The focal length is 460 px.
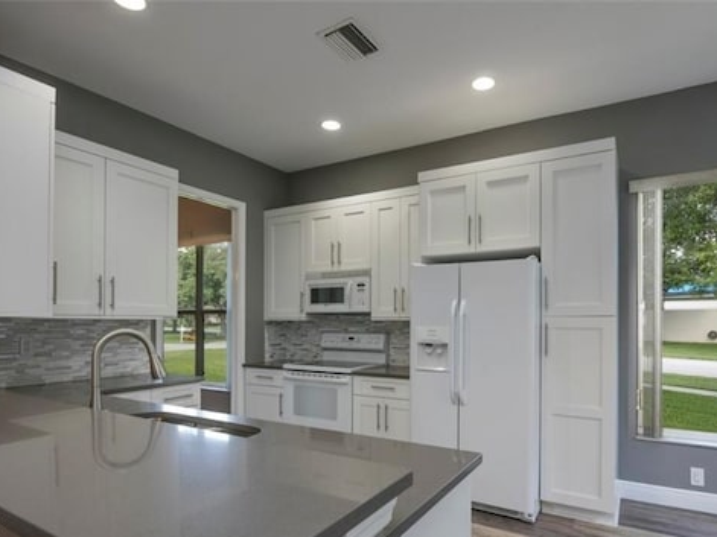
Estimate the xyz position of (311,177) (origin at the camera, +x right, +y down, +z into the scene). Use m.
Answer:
(-0.47, -0.94, 4.84)

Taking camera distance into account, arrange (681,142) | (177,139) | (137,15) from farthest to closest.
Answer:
(177,139) → (681,142) → (137,15)

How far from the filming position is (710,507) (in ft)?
9.02

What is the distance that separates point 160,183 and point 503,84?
2.41 metres

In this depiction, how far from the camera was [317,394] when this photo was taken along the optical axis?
3801 mm

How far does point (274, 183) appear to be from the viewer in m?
4.85

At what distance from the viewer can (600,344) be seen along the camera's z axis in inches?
108

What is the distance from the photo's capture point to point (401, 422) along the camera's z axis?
11.1 feet

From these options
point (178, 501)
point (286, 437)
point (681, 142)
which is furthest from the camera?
point (681, 142)

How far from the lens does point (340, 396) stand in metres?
3.66

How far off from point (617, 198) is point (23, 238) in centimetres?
333

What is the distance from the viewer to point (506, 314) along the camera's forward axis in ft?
9.46

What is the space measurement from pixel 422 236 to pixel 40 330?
253 cm

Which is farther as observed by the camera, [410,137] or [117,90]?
[410,137]

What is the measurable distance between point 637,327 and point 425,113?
2.17 metres

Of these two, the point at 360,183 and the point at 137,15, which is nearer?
the point at 137,15

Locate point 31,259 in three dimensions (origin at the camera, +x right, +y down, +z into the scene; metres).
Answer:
(-1.56, -0.04, 2.37)

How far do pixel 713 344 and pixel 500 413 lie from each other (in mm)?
1630

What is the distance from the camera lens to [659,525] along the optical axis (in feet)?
8.67

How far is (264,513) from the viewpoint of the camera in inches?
26.6

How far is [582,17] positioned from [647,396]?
8.13 feet

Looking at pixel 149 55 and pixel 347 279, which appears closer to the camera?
pixel 149 55

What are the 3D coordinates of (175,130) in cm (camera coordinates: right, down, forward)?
(-145, -111, 385)
